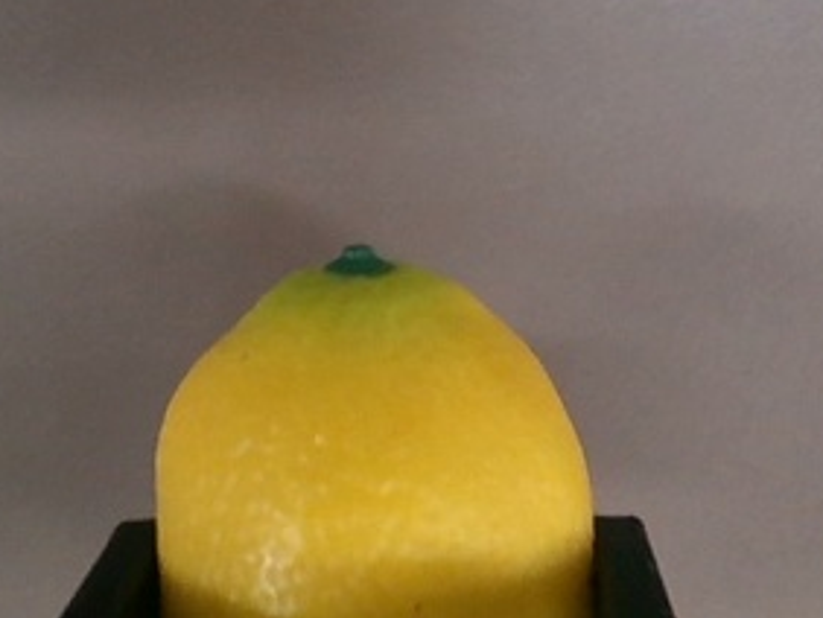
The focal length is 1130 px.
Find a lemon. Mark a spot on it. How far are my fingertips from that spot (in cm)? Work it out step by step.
Where the fingertips would meet: at (379, 569), depth: about 16.4 cm
Lemon: at (372, 476), depth: about 13.3 cm
Ahead = object depth - fingertip depth = 13.3 - 16.4 = -3.1 cm
Right of the fingertips: about 0.1 cm
Down from the fingertips: about -2.2 cm
Total distance = sqrt(ahead^2 + right^2 + down^2) = sqrt((-3.1)^2 + 0.1^2 + (-2.2)^2) = 3.8 cm
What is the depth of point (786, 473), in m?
0.240
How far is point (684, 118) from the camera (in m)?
0.224
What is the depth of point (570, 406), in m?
0.235
